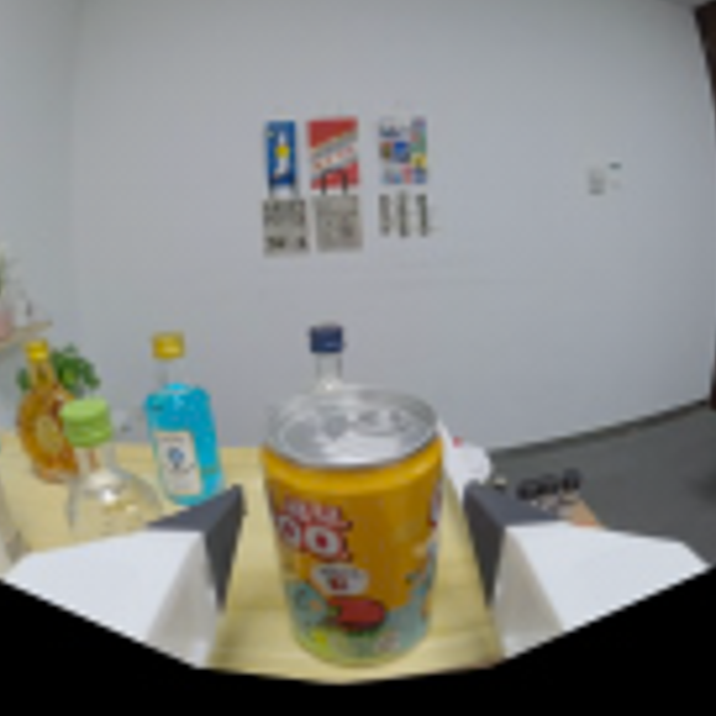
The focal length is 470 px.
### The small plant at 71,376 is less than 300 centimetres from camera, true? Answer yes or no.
Yes

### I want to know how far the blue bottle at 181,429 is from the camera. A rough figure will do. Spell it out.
Twenty-three centimetres

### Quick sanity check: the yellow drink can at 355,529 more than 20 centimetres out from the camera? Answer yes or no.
No

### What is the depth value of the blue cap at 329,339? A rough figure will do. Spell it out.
Twenty-three centimetres

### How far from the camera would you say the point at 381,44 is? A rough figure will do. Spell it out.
One hundred sixty-five centimetres

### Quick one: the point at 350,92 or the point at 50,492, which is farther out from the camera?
The point at 350,92

